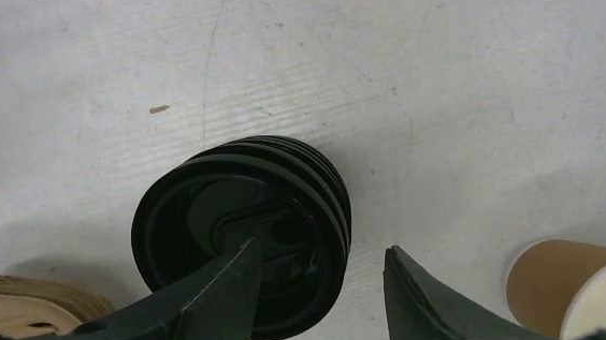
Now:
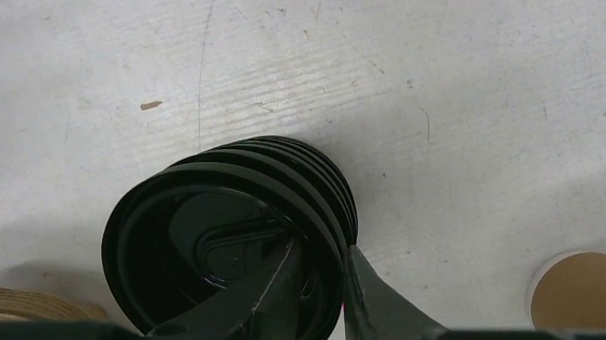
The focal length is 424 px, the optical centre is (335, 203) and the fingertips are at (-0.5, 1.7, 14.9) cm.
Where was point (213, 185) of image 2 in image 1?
[226, 173]
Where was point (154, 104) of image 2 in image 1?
[162, 108]
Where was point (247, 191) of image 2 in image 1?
[257, 177]
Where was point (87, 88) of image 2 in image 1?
[100, 93]
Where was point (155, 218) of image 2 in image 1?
[175, 206]
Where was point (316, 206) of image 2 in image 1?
[320, 189]
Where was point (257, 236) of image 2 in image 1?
[267, 218]
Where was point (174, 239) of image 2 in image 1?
[191, 226]
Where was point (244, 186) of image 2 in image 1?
[254, 173]
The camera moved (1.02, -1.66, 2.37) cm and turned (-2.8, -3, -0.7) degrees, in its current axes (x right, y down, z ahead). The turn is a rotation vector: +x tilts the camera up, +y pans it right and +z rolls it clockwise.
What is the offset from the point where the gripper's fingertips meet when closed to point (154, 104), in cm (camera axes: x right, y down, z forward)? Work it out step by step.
Same point in image 1: (162, 108)
Lens distortion: small
With the camera's turn undone = (162, 108) rotated by (2.8, 3, 0.7) degrees = (187, 86)
Shift in x = 187 − 154 = 33 px
Pixels from centre = 187 − 335 = -148 px
Depth = (focal length × move right − pixels from centre × move ahead) ÷ shift = (424 × 1.02 − (-148) × 2.37) ÷ 33 = (432.48 − (-350.76)) ÷ 33 = 783.24 ÷ 33 = 23.7 cm
Right of the camera = (x − centre x) × depth ÷ focal length = (154 − 335) × 23.7 ÷ 424 = -10.1 cm
Down from the camera = (y − centre y) × depth ÷ focal length = (104 − 203) × 23.7 ÷ 424 = -5.5 cm
Offset = (right, down, depth) − fingertips = (-10.1, -5.5, 23.7) − (-0.5, 1.7, 14.9) = (-9.6, -7.2, 8.8) cm
Between the fingers? no
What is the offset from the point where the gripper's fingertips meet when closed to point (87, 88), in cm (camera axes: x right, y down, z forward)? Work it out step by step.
Same point in image 1: (100, 93)
Lens distortion: small
With the camera's turn undone = (100, 93) rotated by (2.8, 3, 0.7) degrees = (127, 71)
Shift in x = 127 − 87 = 40 px
Pixels from centre = 127 − 335 = -208 px
Depth = (focal length × move right − pixels from centre × move ahead) ÷ shift = (424 × 1.02 − (-208) × 2.37) ÷ 40 = (432.48 − (-492.96)) ÷ 40 = 925.44 ÷ 40 = 23.1 cm
Right of the camera ≈ -13.7 cm
Down from the camera ≈ -6.3 cm
Offset = (right, down, depth) − fingertips = (-13.7, -6.3, 23.1) − (-0.5, 1.7, 14.9) = (-13.2, -8.0, 8.2) cm
Between the fingers? no
